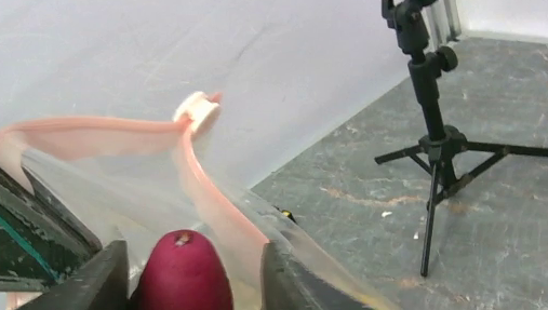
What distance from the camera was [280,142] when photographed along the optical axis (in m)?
0.712

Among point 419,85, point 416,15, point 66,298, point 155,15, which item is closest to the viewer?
point 66,298

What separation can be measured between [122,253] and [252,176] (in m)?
0.550

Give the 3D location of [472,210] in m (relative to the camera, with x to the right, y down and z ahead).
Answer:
(0.187, 0.054, 0.476)

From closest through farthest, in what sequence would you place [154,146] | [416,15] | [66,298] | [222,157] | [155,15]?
1. [66,298]
2. [154,146]
3. [416,15]
4. [155,15]
5. [222,157]

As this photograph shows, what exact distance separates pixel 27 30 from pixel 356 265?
0.451 metres

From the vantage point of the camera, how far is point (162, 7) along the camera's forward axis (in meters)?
0.591

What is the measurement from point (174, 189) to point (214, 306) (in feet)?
0.152

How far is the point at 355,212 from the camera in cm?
53.3

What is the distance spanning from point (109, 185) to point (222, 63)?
20.65 inches

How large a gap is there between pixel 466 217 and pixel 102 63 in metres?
0.446

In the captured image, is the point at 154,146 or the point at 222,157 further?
the point at 222,157

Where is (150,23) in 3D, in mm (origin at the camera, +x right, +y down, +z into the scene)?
(-157, -167, 590)

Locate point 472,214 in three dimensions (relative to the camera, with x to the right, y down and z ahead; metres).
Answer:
(0.185, 0.058, 0.471)

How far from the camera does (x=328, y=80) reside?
0.745m

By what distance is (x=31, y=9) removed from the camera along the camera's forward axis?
20.37 inches

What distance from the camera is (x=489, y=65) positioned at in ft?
2.174

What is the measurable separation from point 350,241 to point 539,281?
16.7 cm

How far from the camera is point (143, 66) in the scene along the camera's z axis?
0.601 m

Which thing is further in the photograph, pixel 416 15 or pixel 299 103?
pixel 299 103

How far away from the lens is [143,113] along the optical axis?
2.032 feet

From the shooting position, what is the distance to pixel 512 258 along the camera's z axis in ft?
1.369

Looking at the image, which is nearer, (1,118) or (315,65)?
(1,118)
